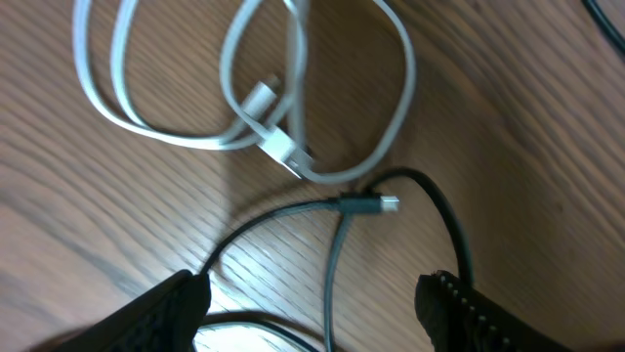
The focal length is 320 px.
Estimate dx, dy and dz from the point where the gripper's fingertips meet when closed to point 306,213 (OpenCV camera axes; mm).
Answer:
(-4, -14, 72)

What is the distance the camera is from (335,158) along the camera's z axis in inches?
6.59

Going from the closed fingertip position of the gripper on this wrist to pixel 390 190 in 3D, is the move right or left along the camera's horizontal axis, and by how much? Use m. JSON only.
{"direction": "right", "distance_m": 0.042}

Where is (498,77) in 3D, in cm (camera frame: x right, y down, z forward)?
(10.3, -5.5, 17.7)

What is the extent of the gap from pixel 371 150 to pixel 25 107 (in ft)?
0.556

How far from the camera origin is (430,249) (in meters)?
0.177

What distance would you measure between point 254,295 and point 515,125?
0.173m

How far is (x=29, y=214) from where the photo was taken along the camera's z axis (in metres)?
0.152

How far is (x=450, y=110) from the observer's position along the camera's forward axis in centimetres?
17.4

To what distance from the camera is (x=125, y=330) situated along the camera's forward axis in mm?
61

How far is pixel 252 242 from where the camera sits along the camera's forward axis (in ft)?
0.542

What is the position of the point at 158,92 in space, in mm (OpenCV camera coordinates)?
(-77, -42, 156)

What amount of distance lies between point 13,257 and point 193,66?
0.127 metres

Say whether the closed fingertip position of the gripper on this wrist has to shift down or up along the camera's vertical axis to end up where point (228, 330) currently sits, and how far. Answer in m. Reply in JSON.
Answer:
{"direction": "down", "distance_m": 0.047}

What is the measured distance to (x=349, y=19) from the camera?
0.163 metres

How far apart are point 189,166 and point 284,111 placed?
0.181 feet

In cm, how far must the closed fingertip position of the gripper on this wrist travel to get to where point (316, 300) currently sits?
8.3

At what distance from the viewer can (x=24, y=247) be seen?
152 mm

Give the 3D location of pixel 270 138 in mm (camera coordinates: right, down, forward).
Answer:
(-22, -19, 162)

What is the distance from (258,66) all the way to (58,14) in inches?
3.76

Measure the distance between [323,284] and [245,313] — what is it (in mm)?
44

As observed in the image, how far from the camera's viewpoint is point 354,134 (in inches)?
6.60
